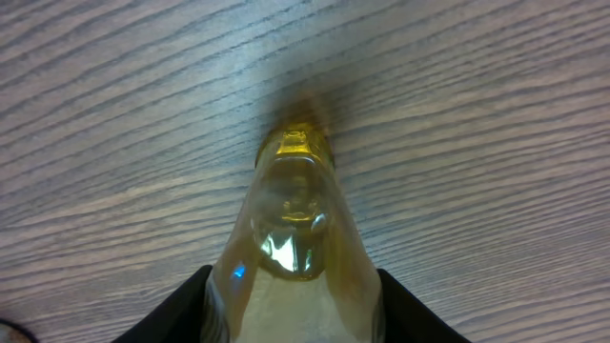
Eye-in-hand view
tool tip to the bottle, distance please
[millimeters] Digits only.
20
